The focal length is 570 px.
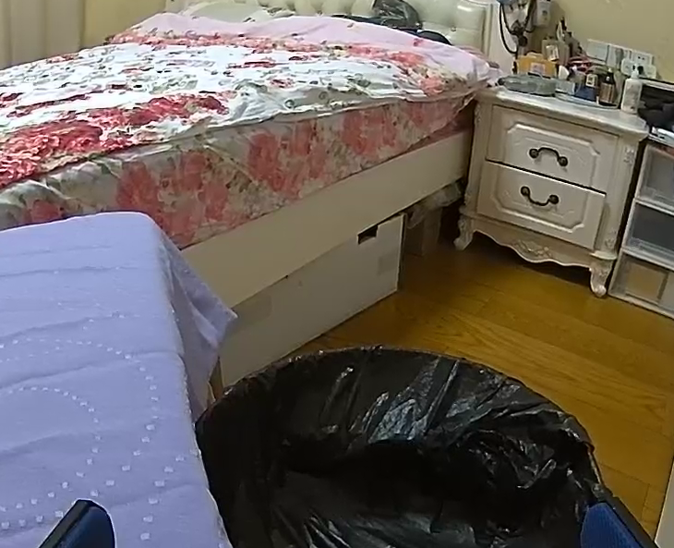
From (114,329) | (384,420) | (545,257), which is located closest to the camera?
(114,329)

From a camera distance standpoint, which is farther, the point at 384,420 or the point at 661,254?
the point at 661,254

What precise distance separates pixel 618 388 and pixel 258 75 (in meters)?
1.136

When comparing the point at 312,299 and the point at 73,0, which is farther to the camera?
the point at 73,0

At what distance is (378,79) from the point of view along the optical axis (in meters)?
1.319

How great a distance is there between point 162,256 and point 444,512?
29.4 cm

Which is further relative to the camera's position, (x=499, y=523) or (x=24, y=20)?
(x=24, y=20)

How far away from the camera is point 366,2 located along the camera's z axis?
211.3cm

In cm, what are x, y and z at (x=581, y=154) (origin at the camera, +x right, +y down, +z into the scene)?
(71.5, -36.9, 155.7)

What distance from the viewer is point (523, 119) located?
162.2 cm

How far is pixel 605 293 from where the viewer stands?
1678 millimetres

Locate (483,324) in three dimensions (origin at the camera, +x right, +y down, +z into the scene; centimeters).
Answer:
(39.6, 13.3, 150.5)

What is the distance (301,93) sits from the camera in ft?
3.609

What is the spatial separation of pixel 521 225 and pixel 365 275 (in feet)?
1.943

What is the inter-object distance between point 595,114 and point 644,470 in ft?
3.386

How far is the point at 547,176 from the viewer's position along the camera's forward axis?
163.6cm

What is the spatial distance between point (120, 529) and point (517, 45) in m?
2.035

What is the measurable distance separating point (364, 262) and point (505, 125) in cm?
65.0

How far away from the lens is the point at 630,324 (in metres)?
1.537

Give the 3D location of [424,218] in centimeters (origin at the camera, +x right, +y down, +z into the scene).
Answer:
(26.3, -17.1, 171.7)

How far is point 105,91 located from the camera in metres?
1.066

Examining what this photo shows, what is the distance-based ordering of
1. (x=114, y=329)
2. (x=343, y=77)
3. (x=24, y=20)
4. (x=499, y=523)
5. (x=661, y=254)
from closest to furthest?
(x=114, y=329), (x=499, y=523), (x=343, y=77), (x=661, y=254), (x=24, y=20)

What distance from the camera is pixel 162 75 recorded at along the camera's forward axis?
1246 millimetres
